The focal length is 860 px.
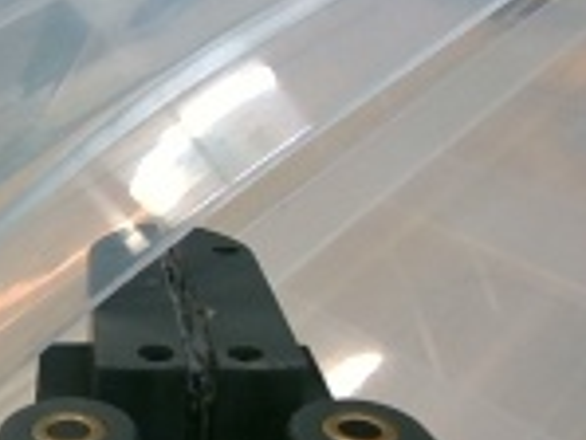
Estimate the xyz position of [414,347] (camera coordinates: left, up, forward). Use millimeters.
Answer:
(-51, -56, 386)

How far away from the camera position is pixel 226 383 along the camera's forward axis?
0.282ft

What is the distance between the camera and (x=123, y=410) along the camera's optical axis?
0.079 metres

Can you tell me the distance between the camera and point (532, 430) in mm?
366

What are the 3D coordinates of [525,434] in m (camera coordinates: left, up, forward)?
(-0.091, -0.087, 0.363)

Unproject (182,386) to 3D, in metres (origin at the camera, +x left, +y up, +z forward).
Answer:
(0.011, -0.017, 0.086)

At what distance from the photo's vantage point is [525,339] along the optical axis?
15.77 inches

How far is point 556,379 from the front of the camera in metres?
0.387

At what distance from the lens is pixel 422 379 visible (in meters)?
0.375

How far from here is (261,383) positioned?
0.087 meters

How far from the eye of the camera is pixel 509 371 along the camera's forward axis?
38.6cm

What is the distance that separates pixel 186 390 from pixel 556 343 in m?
0.341

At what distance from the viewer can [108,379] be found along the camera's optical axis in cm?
8.5
